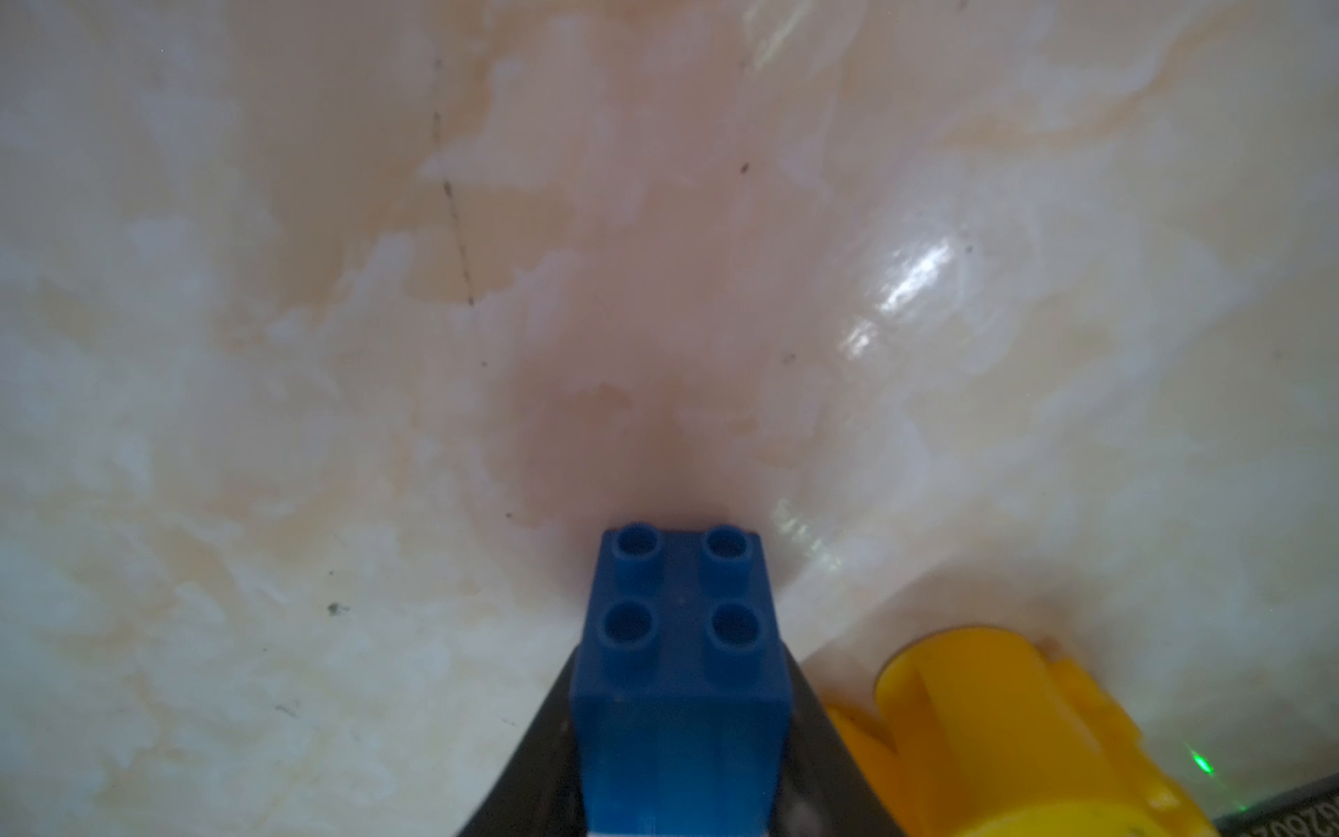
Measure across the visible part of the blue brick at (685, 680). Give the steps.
True size ≈ 3.2 cm
Edge pixels: (573, 678), (790, 682)
Size in the image = √((790 − 573)² + (682 − 678)²) = 217 px
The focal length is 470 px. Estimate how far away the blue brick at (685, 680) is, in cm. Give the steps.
Distance = focal length × true size / size in the image = 470 × 3.2 / 217 = 6.9 cm
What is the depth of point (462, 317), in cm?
7.7
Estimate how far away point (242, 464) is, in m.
0.090
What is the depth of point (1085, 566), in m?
0.096
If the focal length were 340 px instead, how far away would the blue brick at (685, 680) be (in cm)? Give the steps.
Distance = focal length × true size / size in the image = 340 × 3.2 / 217 = 5.0 cm
